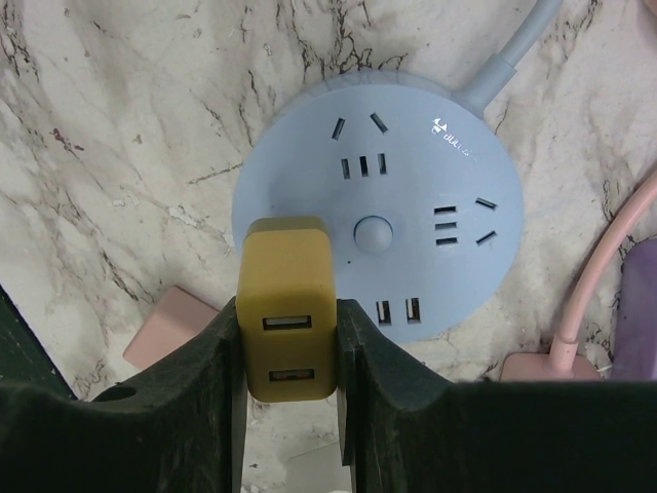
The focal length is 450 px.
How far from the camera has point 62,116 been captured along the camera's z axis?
18.2 cm

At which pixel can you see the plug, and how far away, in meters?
(286, 262), 0.117 meters

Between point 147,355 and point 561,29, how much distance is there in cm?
21.8

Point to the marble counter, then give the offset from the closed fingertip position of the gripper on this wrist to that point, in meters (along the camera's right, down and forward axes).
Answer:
(83, 154), offset (-0.096, -0.059, 0.041)

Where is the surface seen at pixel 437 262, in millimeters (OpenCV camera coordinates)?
(42, 6, 171)

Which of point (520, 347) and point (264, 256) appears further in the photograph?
point (520, 347)

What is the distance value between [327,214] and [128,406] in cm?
11.0

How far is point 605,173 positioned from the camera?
0.591 feet

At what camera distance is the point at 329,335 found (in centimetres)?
11.4

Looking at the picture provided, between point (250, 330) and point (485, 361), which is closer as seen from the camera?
point (250, 330)

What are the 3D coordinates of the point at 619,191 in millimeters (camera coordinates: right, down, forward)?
(119, -22, 183)

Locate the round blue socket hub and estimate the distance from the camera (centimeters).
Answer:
[378, 231], 16.6 centimeters

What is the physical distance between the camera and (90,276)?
0.221 m

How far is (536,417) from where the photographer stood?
0.033m

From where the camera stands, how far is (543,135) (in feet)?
0.573

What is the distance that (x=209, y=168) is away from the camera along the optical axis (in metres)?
0.190

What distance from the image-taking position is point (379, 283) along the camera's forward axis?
17.7 centimetres

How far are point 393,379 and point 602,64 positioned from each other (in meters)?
0.149

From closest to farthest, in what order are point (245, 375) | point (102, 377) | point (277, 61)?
point (245, 375) → point (277, 61) → point (102, 377)

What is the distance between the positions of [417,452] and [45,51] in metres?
0.198
